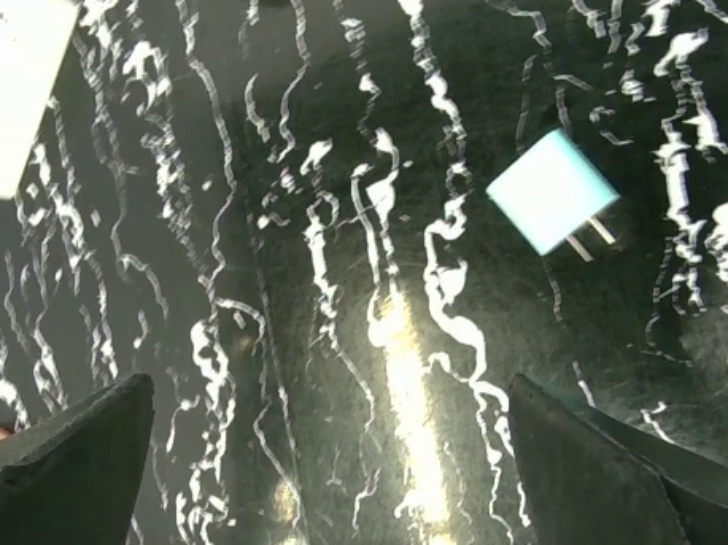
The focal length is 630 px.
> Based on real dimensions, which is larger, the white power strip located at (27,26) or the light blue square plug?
the white power strip
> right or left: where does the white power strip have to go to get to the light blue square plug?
right
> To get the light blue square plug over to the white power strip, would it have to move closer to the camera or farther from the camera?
farther
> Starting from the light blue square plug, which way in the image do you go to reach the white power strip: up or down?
up
